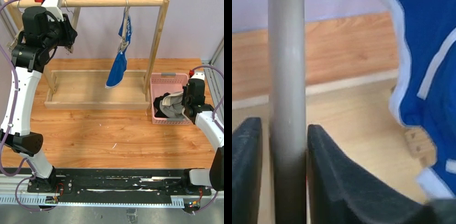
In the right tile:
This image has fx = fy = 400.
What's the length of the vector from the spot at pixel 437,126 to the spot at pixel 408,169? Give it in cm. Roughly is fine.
30 cm
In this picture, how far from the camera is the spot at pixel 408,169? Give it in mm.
660 mm
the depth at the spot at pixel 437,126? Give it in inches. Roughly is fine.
15 in
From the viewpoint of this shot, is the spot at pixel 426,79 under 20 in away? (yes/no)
yes
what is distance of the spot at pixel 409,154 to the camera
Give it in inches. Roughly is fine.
26 in
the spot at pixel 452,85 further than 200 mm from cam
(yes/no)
yes
